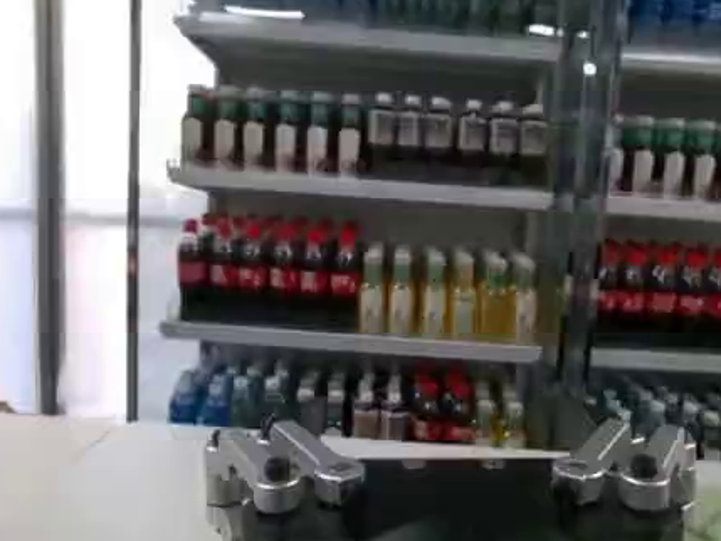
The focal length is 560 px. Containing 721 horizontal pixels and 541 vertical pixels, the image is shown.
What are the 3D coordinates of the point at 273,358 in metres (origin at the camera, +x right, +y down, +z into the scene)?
(-0.232, 0.238, 1.524)

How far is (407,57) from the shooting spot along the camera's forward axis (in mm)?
1327

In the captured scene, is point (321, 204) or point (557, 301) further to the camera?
point (321, 204)

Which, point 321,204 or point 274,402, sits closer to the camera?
point 274,402

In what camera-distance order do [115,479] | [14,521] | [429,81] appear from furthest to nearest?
[429,81] > [115,479] > [14,521]

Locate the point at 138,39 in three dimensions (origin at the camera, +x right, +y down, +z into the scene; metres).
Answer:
(-0.468, -0.490, 1.219)

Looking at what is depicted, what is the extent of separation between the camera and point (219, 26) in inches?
51.11

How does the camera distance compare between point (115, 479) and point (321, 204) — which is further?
point (321, 204)

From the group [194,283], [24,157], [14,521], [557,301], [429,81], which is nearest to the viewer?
[14,521]

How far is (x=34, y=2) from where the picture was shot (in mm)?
1901

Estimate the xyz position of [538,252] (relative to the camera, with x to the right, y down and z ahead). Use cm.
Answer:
(45.5, -4.5, 138.0)

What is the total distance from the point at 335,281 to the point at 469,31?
68.3 centimetres

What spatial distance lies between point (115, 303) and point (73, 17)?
964mm

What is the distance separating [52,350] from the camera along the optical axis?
1.982 m

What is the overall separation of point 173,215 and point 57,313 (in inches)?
23.23

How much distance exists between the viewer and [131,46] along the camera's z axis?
1.212 m

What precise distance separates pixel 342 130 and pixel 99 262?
44.64 inches

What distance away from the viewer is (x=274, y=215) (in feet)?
5.279

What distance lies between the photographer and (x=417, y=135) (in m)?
1.291

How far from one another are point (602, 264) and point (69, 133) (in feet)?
5.790

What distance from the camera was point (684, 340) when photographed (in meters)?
1.274

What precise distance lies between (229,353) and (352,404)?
406 millimetres

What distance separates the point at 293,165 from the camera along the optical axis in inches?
52.28
